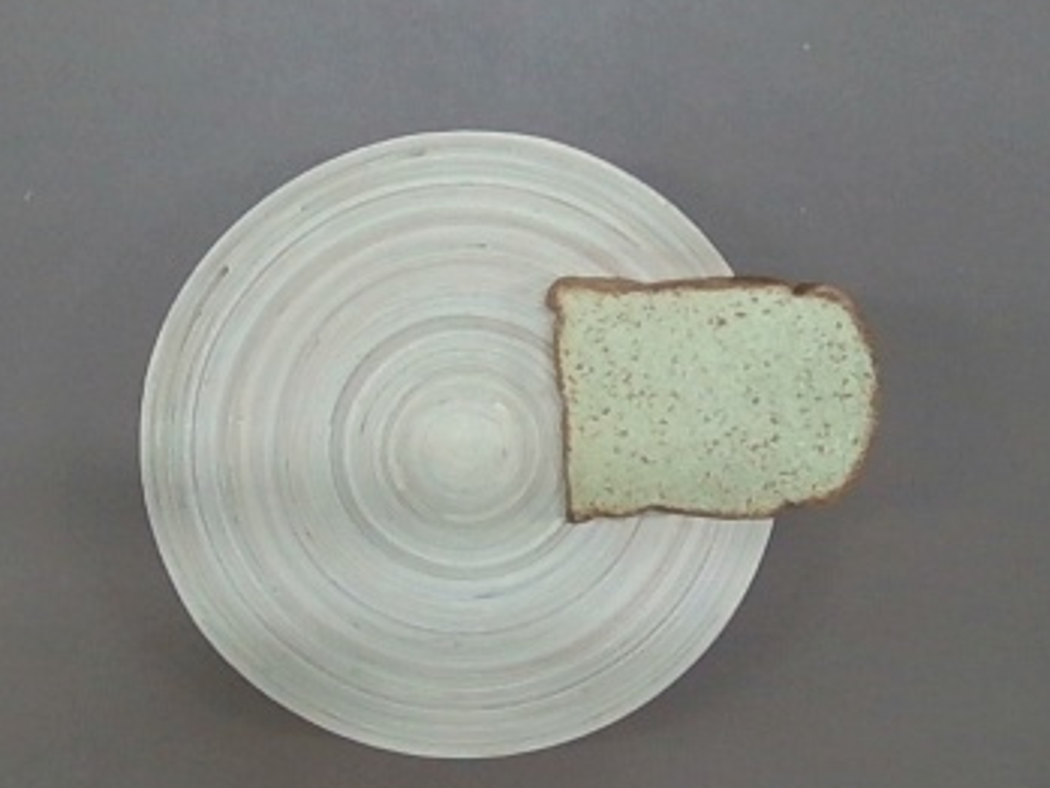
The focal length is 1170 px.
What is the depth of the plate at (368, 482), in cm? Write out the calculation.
Actual size ≈ 29.8 cm
Edge pixels: (396, 138), (495, 756)
Size in the image = √((495 - 396)² + (756 - 138)²) = 626 px
Distance = focal length × actual size / size in the image = 1170 × 29.8 / 626 = 55.7 cm
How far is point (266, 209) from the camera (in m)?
0.514
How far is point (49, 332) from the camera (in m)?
0.565
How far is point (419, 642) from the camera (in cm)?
58.0
